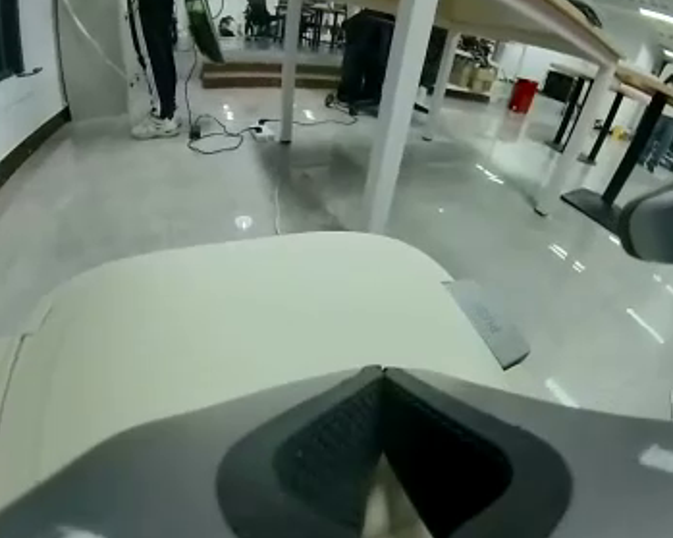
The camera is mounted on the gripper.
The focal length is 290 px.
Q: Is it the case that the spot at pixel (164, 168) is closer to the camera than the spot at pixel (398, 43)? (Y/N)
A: N
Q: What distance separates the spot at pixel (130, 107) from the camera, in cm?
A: 152.1cm, roughly.
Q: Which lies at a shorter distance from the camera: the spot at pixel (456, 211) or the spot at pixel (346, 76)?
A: Pretty sure it's the spot at pixel (456, 211).
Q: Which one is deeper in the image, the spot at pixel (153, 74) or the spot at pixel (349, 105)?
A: The spot at pixel (349, 105).
